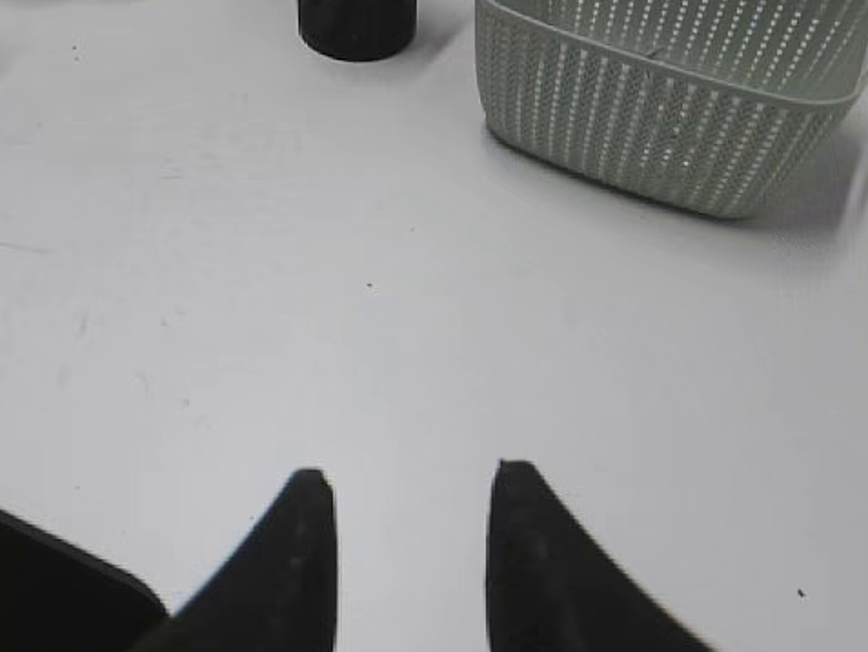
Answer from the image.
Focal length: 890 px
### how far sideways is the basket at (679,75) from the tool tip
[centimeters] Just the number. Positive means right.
12.9

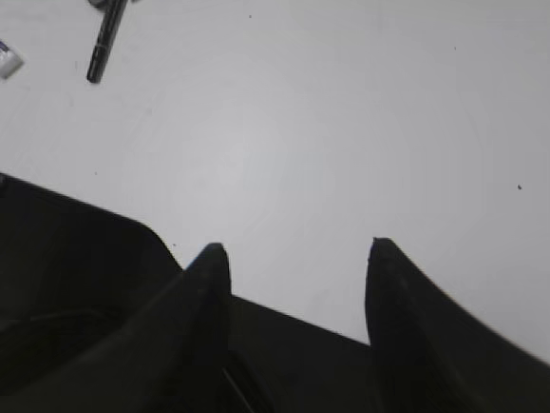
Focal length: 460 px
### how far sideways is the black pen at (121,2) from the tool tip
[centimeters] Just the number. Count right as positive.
-13.6

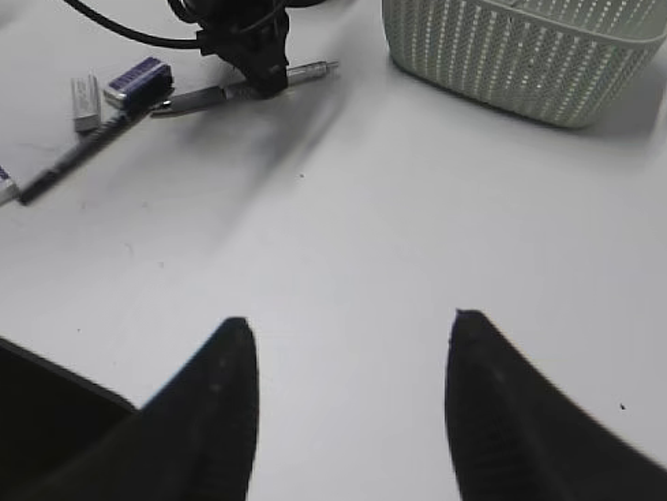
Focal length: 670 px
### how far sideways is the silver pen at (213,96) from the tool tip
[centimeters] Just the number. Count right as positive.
-9.5

